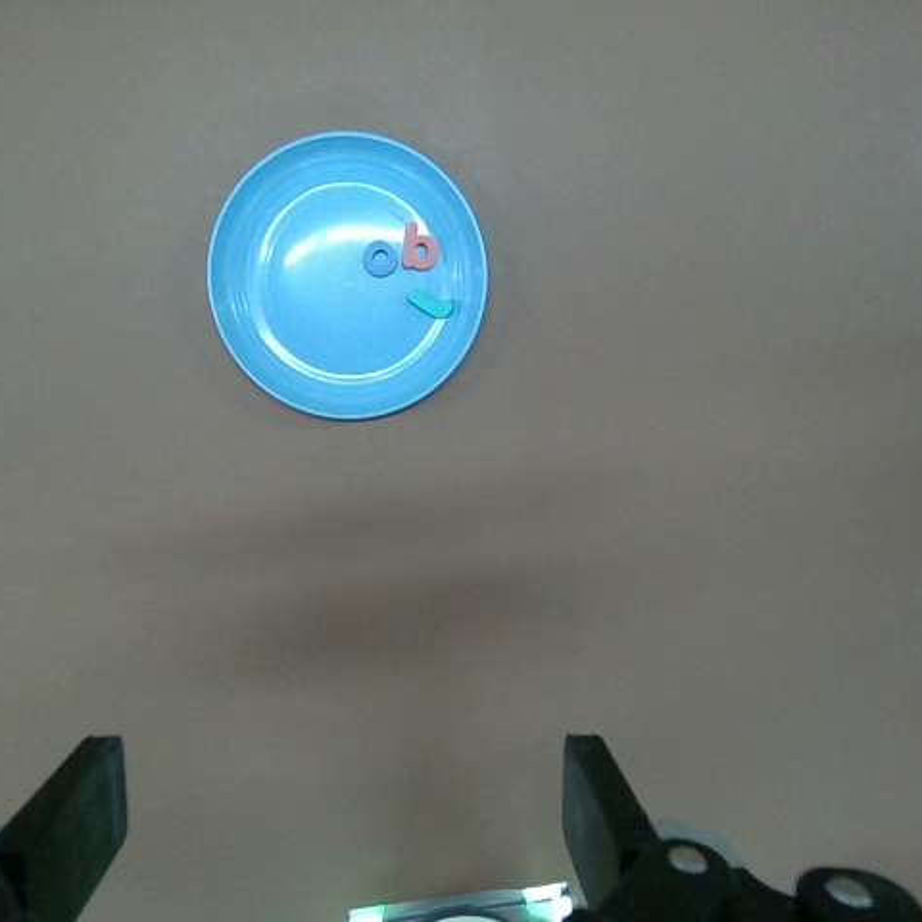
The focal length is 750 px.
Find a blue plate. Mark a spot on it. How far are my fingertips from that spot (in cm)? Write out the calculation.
Where the fingertips would meet: at (347, 750), depth: about 16.4 cm
Blue plate: at (346, 250), depth: about 54.2 cm
Ahead = object depth - fingertip depth = 54.2 - 16.4 = 37.8 cm
Right of the fingertips: about -2.4 cm
Down from the fingertips: about -22.1 cm
Total distance = sqrt(ahead^2 + right^2 + down^2) = sqrt(37.8^2 + (-2.4)^2 + (-22.1)^2) = 43.9 cm
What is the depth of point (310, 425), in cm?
57.1
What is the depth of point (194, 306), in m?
0.551
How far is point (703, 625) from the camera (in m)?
0.614
